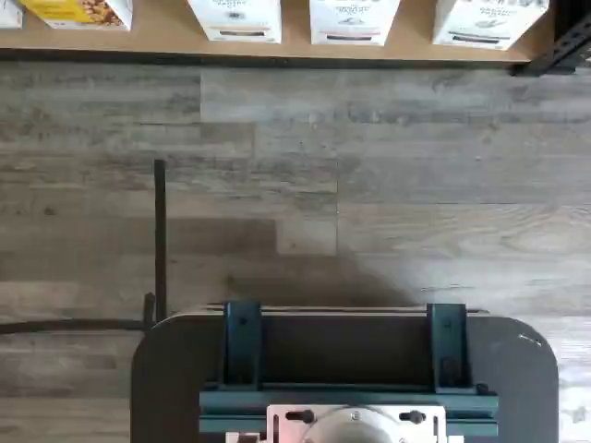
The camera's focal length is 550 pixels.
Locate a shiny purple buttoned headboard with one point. I don't see the shiny purple buttoned headboard anywhere in the frame.
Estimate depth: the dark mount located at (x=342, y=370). 628 mm.
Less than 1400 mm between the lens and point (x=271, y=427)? Yes.
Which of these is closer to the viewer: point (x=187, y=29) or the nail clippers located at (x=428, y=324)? I can't tell, because I don't see any nail clippers.
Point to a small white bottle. This image doesn't seem to have a small white bottle in it.
